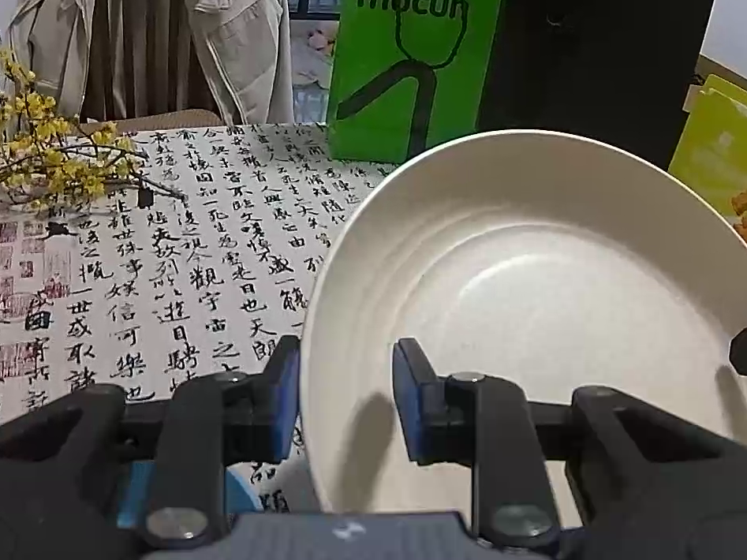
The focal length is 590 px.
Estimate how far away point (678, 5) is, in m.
0.61
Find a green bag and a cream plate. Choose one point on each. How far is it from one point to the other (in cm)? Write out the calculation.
Green bag: at (420, 2), depth ~ 64.1 cm
Cream plate: at (552, 263), depth ~ 20.8 cm
Offset in the image plane ~ 25.2 cm
Depth offset = 64.1 - 20.8 = 43.3 cm
Distance = sqrt(offset in the image plane**2 + depth offset**2) = sqrt(25.2**2 + 43.3**2) = 50.1 cm
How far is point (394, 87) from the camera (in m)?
0.69
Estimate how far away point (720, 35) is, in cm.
236.8
